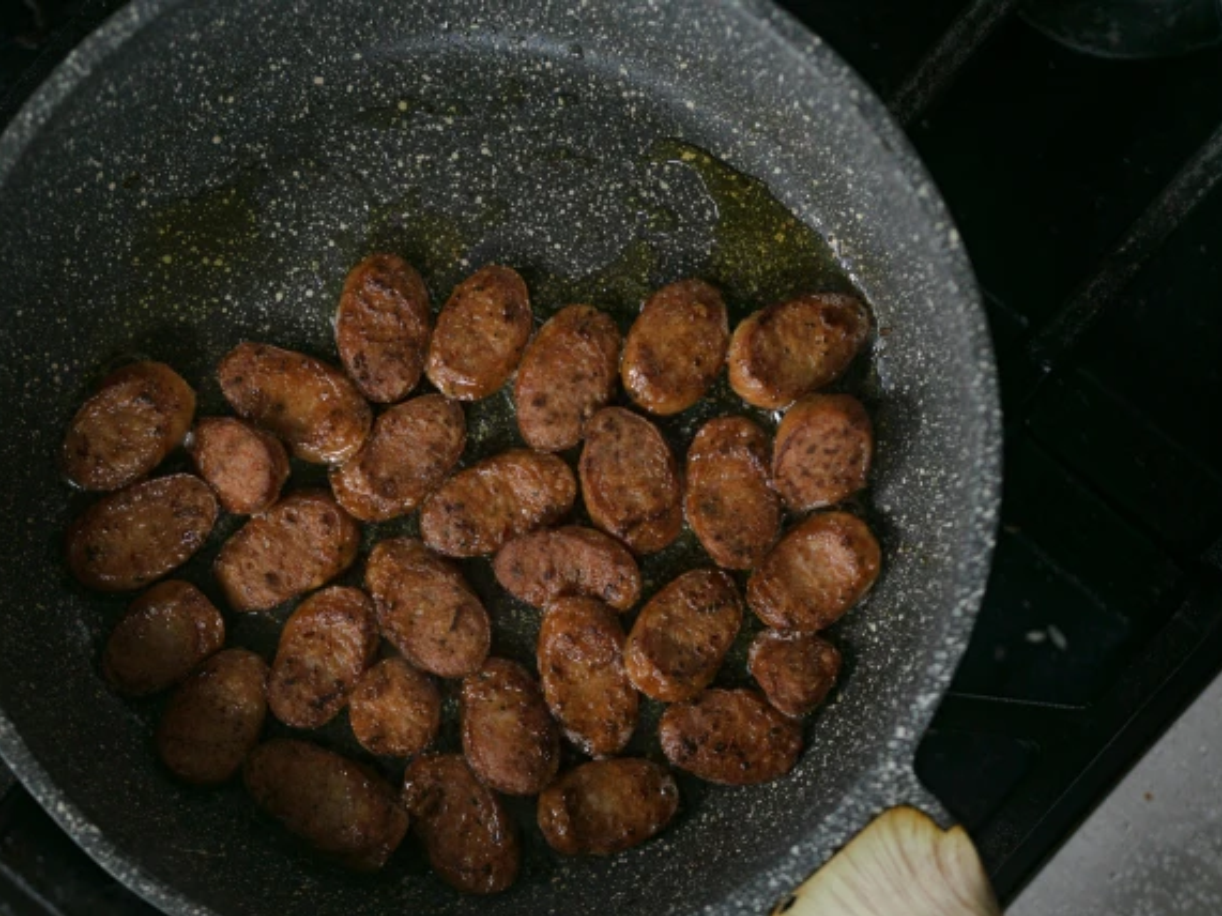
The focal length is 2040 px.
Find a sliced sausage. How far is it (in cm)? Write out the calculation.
Position in the image: (587, 675)
Edge pixels: (566, 598), (608, 754)
Size in pixels = sqrt((608 - 566)^2 + (754 - 598)^2) = 162 px
Real size ≈ 4.2 cm
Distance from the camera = focal length * real size / size in pixels = 2040 * 4.2 / 162 = 52.9 cm
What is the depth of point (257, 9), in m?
0.514
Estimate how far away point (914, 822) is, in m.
0.470
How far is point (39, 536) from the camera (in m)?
0.523
